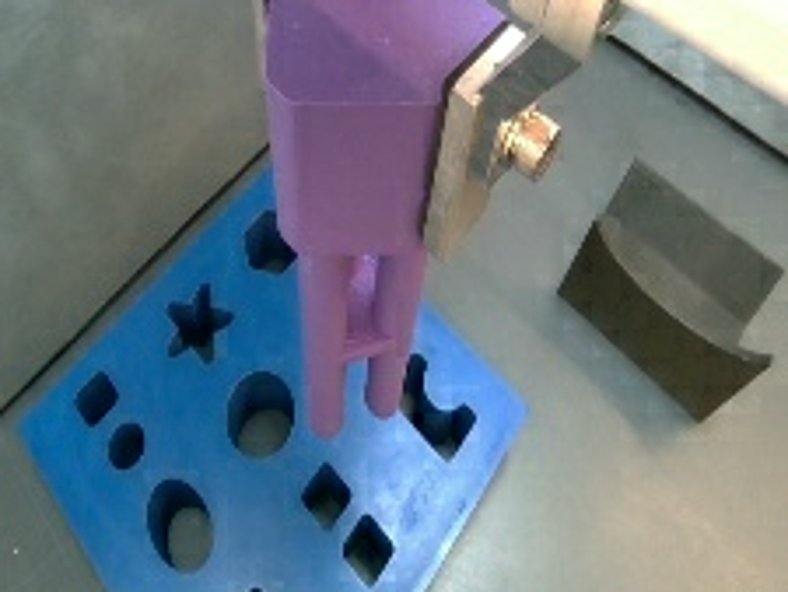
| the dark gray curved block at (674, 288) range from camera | 43.5 cm |
